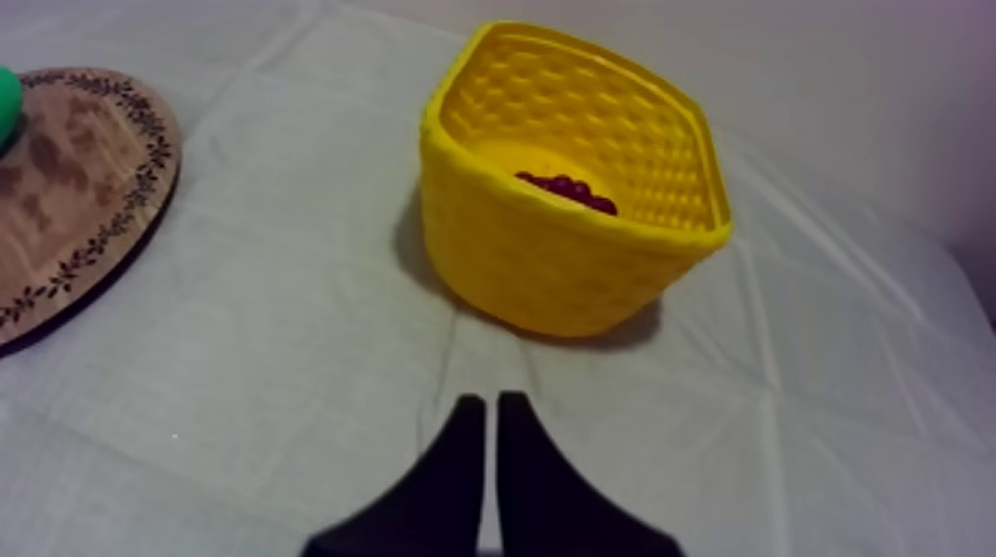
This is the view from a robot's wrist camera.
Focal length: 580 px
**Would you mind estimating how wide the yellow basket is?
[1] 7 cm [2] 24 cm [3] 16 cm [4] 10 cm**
[3] 16 cm

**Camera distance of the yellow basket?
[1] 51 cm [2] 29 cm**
[2] 29 cm

